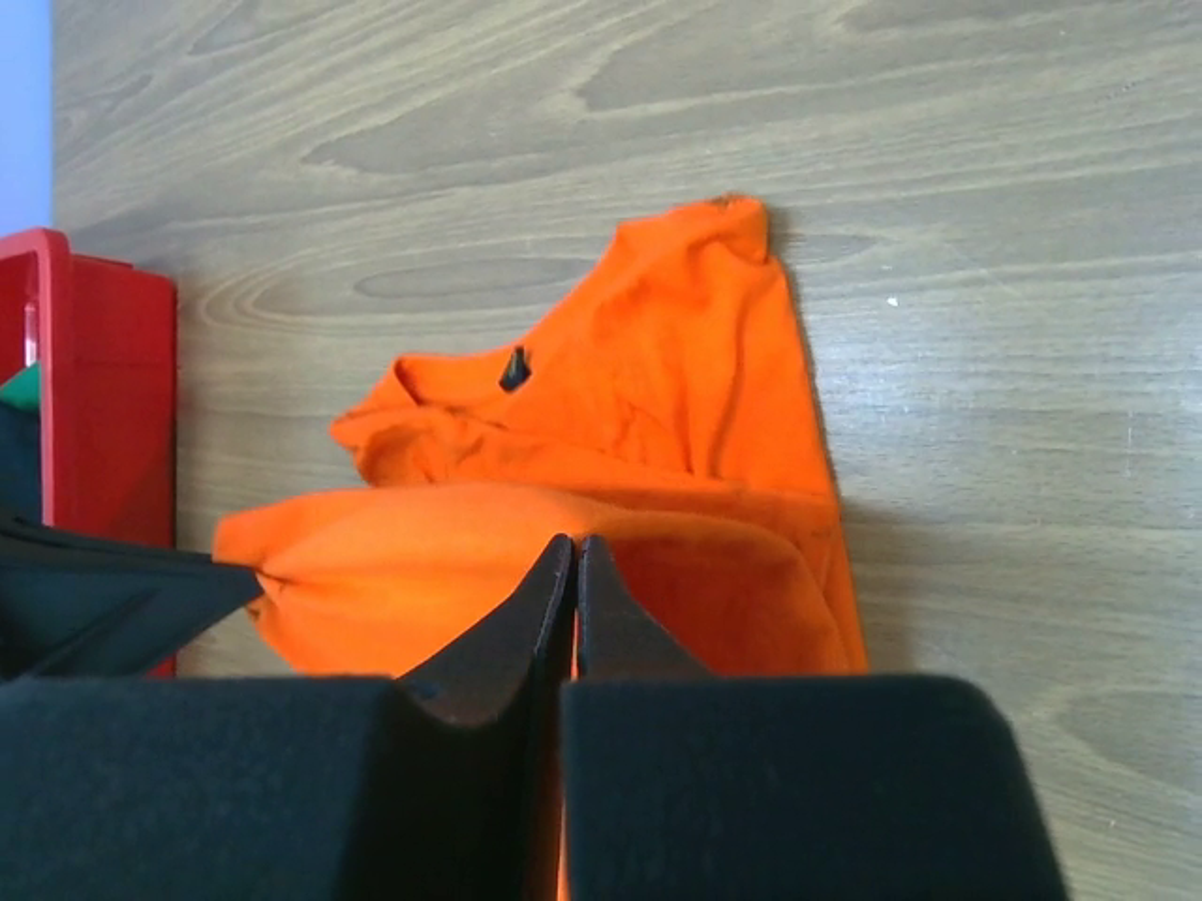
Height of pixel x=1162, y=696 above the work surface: 0 millimeters.
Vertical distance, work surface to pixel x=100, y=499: 49 millimeters.
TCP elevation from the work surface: 124 millimeters.
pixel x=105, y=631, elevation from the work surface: 131 millimeters.
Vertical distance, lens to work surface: 242 millimeters.
